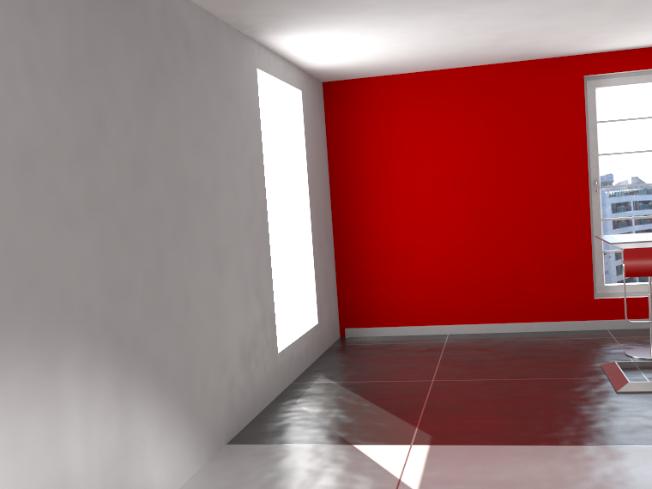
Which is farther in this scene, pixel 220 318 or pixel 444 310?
pixel 444 310

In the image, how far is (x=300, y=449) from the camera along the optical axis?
4335mm

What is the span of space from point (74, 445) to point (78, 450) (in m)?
0.04

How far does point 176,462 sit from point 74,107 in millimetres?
1834

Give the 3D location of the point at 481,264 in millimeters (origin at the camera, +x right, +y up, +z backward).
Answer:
(1525, -198, -7456)

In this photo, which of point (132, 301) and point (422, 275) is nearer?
point (132, 301)

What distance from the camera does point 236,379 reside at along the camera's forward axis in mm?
4748

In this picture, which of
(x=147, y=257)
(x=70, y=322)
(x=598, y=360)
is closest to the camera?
(x=70, y=322)

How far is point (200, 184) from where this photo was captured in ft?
14.3

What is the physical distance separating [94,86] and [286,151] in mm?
3680

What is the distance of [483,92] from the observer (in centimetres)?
734

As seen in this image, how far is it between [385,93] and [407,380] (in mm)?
3087

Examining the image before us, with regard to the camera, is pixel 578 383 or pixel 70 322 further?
pixel 578 383

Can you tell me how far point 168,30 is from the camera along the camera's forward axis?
4.05 meters

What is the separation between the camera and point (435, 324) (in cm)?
760

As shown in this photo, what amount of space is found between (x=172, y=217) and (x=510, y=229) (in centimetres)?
428

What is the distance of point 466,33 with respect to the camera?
5836 millimetres

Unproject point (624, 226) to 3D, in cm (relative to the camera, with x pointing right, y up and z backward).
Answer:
(285, 17, -726)

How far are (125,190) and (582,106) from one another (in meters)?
5.06

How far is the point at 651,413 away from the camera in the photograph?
455cm

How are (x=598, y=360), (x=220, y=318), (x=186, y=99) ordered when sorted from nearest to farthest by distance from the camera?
(x=186, y=99), (x=220, y=318), (x=598, y=360)

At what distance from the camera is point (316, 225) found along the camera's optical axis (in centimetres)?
710

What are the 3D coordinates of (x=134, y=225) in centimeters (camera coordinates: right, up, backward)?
(-89, 9, -354)
